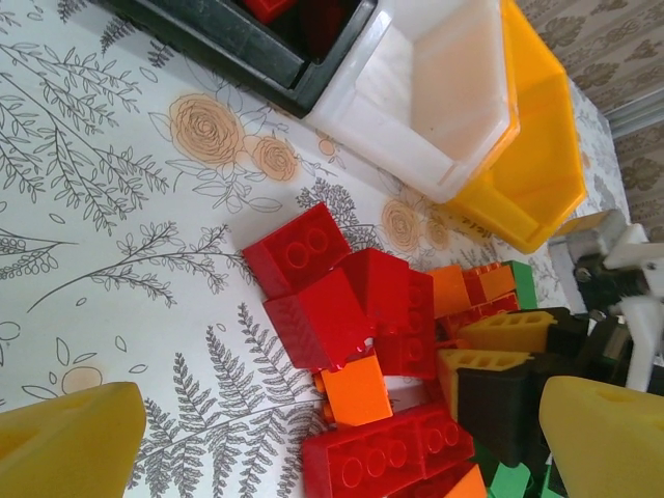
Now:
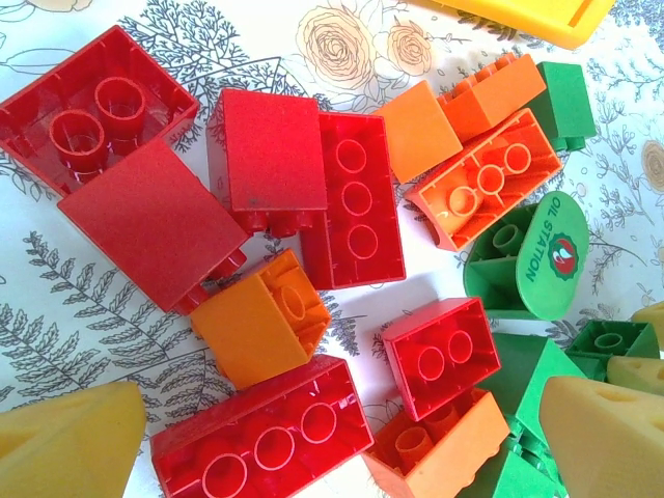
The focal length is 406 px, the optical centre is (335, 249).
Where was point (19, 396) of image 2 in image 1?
[218, 406]
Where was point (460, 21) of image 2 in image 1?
[463, 221]
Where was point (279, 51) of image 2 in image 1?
[373, 221]
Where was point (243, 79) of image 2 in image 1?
[354, 234]
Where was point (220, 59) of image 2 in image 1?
[345, 220]
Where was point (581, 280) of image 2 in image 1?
hidden
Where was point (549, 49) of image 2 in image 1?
[508, 248]
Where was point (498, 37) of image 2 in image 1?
[482, 235]
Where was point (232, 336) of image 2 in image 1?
[348, 392]
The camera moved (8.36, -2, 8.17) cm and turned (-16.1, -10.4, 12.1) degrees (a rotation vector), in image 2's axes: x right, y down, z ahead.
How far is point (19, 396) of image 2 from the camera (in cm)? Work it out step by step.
In image 1: (218, 406)
Lens distortion: small
Corrected for the turn = (218, 406) rotated by (16.1, 10.4, -12.1) degrees = (320, 294)
Shift in x = 320 − 19 = 301 px
Pixels from centre = 320 − 335 = -15 px
Depth = (focal length × move right − pixels from centre × move ahead) / shift = (406 × 8.36 − (-15) × 8.17) / 301 = (3394.16 − (-122.55)) / 301 = 3516.71 / 301 = 11.7 cm
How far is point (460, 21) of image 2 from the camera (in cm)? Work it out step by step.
In image 1: (463, 221)
Lens distortion: small
Corrected for the turn = (463, 221) rotated by (16.1, 10.4, -12.1) degrees = (540, 54)
Shift in x = 540 − 460 = 80 px
Pixels from centre = 540 − 335 = 205 px
Depth = (focal length × move right − pixels from centre × move ahead) / shift = (406 × 8.36 − 205 × 8.17) / 80 = (3394.16 − 1674.85) / 80 = 1719.31 / 80 = 21.5 cm
